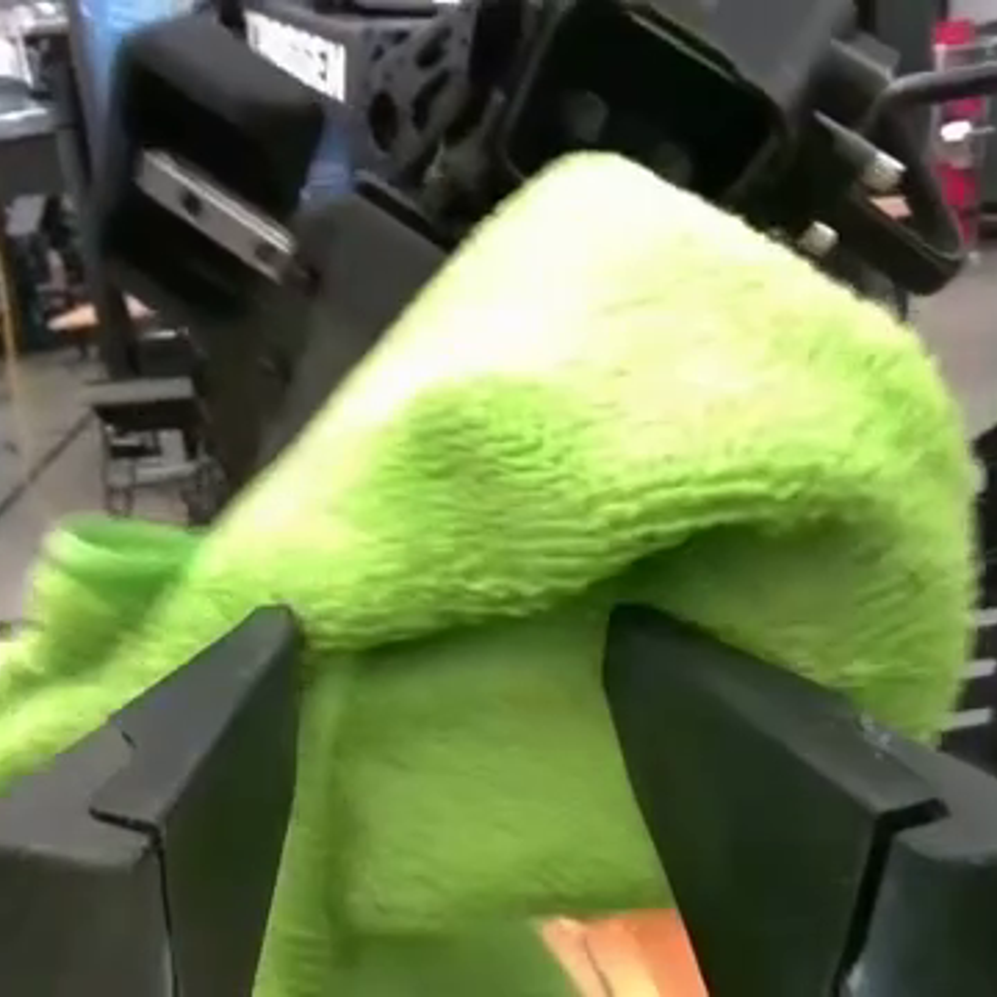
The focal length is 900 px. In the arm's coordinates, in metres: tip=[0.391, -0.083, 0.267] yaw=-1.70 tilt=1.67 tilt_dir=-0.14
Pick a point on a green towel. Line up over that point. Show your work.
Green towel: at (638, 425)
Where the gripper would land: (461, 713)
Error right in the picture: about 0.021 m
Error up in the picture: about -0.011 m (measured parallel to the ground, though from here the point appears above the landing spot)
Picture right, in the arm's axes = (cos(yaw), sin(yaw)) = (cos(-1.70), sin(-1.70)) = (-0.129, -0.992)
Picture up, in the arm's axes = (-sin(yaw), cos(yaw)) = (0.992, -0.129)
Move = error right * picture right + error up * picture up = 0.021 * (-0.129, -0.992) + (-0.011) * (0.992, -0.129) = (-0.014, -0.019) m
Goal = tip + move = (0.391, -0.083) + (-0.014, -0.019) = (0.377, -0.102) m
Length of the move = sqrt((-0.014)^2 + (-0.019)^2) = 0.024 m
Lined up before the move (within 0.02 m)? 0.024 >= 0.02, so no
